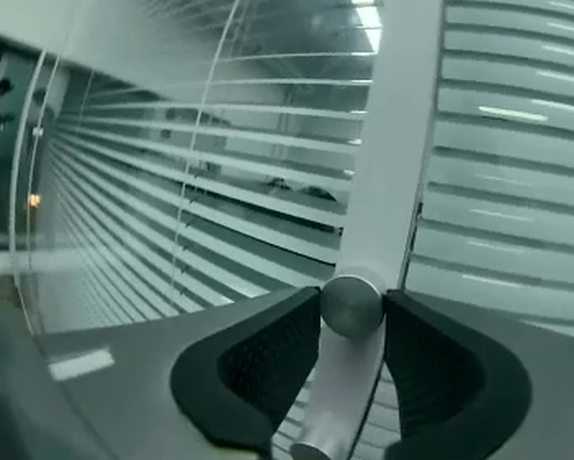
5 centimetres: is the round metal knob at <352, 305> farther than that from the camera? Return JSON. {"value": true}
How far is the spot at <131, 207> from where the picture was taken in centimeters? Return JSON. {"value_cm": 30.6}
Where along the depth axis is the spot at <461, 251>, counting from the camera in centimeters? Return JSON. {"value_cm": 11.1}
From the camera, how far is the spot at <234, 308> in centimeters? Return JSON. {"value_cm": 9.0}
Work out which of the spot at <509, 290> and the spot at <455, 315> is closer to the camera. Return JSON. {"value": "spot at <455, 315>"}
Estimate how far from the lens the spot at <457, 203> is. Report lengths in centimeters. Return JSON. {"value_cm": 11.0}
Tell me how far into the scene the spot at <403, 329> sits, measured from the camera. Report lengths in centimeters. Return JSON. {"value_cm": 8.9}
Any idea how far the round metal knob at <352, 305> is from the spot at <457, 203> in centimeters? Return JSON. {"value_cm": 7.6}
